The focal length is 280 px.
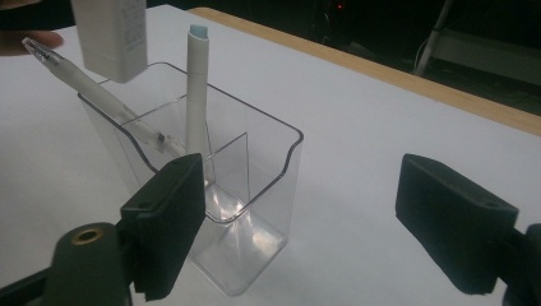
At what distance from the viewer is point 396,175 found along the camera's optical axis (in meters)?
0.265

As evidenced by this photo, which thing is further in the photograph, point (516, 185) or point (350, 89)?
point (350, 89)

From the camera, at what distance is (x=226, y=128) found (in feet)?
0.608

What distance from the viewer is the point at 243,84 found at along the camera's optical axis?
1.252 ft

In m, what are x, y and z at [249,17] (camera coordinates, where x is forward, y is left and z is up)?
(1.534, 0.117, 0.753)

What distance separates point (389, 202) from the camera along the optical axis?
0.790 feet

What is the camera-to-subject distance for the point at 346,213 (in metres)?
0.231

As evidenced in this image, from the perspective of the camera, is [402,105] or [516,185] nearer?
[516,185]

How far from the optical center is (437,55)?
152.1cm

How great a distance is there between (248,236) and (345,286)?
0.300 feet

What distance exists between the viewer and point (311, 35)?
171.7cm

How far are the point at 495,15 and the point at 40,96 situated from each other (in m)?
1.981

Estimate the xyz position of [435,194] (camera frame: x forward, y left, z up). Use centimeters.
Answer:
(7.5, -4.5, -1.1)

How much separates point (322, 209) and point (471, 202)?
0.562 feet

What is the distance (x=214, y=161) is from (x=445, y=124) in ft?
0.976

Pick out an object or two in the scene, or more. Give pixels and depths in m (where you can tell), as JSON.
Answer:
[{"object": "translucent pen", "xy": [96, 89], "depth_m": 0.161}, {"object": "clear plastic holder", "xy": [287, 137]}]

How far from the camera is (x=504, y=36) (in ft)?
4.884

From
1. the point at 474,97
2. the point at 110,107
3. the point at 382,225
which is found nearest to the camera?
the point at 110,107
